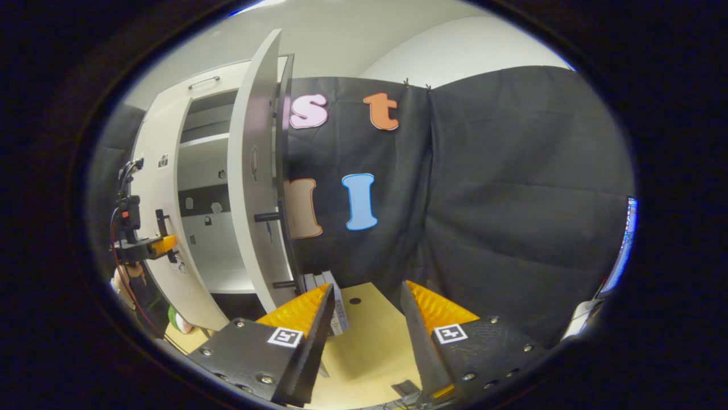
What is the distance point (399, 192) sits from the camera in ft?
2.829

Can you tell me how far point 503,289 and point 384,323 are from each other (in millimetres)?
507

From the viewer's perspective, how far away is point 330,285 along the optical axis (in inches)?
5.48

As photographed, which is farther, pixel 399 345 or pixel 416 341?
pixel 399 345

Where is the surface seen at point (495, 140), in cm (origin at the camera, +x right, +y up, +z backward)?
(53.4, 31.9, -55.8)

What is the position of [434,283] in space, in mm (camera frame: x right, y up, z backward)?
(409, -489, -933)

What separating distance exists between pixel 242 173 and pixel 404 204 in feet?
2.639

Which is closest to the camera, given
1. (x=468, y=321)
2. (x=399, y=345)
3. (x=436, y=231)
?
(x=468, y=321)

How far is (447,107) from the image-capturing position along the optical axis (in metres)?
0.761

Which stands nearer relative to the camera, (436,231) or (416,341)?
(416,341)

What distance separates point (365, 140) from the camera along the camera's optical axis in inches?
31.22

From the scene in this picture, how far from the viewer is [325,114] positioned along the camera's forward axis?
723 millimetres

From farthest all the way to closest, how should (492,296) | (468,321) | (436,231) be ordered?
1. (436,231)
2. (492,296)
3. (468,321)

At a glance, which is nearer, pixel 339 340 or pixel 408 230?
pixel 339 340

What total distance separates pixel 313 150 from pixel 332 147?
8.7 centimetres

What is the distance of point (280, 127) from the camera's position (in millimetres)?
309

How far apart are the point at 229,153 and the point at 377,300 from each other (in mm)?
842

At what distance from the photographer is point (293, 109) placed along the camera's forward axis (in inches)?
26.41

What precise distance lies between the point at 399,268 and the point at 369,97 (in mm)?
1049

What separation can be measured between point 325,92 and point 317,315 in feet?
3.150

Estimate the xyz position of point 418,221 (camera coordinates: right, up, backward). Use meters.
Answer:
(0.290, -0.075, -0.946)

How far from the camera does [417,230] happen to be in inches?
37.61

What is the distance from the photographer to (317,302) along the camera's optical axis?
10.9 cm
